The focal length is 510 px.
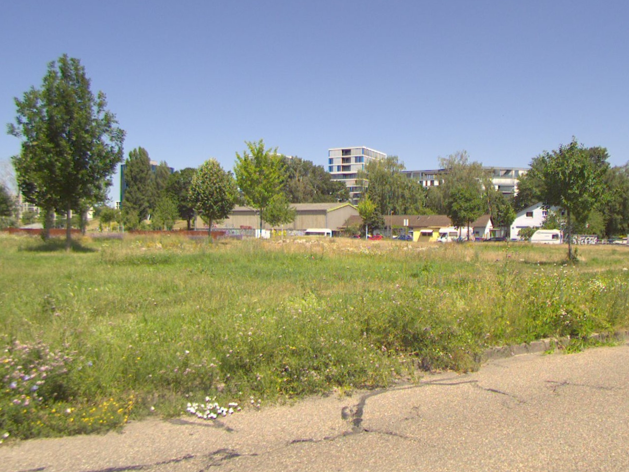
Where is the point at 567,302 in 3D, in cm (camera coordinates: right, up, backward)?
(385, -96, -767)

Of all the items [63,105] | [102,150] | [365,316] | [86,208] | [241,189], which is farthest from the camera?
[86,208]

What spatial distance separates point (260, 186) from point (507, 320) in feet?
86.8

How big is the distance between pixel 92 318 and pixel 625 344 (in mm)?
7216

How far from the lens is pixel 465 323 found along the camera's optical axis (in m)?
6.66

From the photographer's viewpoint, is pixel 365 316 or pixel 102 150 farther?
pixel 102 150

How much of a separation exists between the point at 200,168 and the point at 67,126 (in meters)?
23.3

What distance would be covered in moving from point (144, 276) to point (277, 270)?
384 cm

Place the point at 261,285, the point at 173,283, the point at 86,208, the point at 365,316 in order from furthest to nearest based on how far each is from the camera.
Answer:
the point at 86,208
the point at 261,285
the point at 173,283
the point at 365,316

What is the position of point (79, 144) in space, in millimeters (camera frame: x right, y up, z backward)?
(-11311, 4239, -25212)

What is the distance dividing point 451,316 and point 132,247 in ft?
64.5

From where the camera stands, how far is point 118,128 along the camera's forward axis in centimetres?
2738

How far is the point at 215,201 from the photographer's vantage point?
1888 inches

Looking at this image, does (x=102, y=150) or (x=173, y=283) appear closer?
(x=173, y=283)

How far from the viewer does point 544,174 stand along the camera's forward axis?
72.1 ft

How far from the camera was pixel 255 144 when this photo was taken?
33199 mm

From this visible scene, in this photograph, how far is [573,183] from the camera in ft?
70.3

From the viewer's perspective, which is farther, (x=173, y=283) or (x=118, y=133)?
(x=118, y=133)

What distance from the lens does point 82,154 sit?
27427mm

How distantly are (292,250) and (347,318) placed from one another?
15737mm

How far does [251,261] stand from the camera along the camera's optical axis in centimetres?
1847

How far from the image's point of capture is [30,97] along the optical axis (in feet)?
82.0

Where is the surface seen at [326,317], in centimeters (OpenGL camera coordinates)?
(14, -85, -557)
